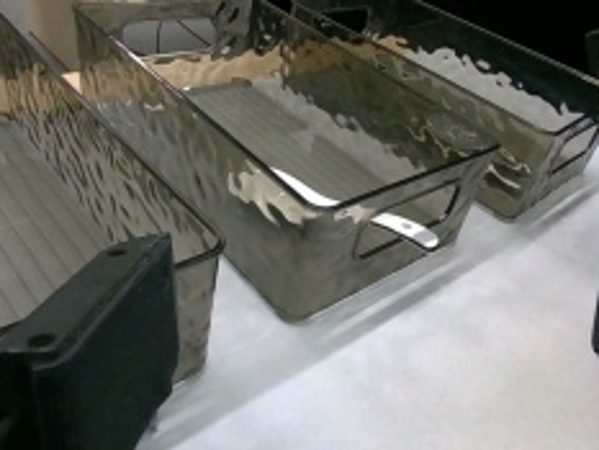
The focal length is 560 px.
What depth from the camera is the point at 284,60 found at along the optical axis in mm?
470

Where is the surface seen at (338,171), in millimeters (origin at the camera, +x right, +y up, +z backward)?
(30, 40, -418)

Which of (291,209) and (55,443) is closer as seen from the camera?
(55,443)

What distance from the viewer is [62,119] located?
1.038ft

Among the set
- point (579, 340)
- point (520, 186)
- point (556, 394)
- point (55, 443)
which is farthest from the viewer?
point (520, 186)

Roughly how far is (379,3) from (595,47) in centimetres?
29.0

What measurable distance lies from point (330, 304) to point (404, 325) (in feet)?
0.142

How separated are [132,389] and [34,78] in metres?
0.298

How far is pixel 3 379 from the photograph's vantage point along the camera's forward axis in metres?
0.069

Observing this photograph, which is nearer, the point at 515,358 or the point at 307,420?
the point at 307,420

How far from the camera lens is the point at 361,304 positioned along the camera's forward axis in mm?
313

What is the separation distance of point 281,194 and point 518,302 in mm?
175

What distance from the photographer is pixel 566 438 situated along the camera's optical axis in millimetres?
262

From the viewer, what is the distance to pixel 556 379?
290mm

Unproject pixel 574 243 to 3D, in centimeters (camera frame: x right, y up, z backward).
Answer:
(20.4, -1.3, -39.8)

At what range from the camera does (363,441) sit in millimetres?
246

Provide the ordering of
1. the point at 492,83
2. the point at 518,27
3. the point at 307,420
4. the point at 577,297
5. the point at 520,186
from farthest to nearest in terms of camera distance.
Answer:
1. the point at 518,27
2. the point at 492,83
3. the point at 520,186
4. the point at 577,297
5. the point at 307,420

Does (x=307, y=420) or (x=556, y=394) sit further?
(x=556, y=394)

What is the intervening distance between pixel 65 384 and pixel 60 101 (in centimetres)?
27.8

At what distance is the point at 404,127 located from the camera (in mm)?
385

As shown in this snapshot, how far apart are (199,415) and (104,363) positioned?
18.1 centimetres

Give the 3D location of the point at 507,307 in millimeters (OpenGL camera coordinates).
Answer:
(127, -50, -330)

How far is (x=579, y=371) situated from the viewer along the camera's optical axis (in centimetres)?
29.7
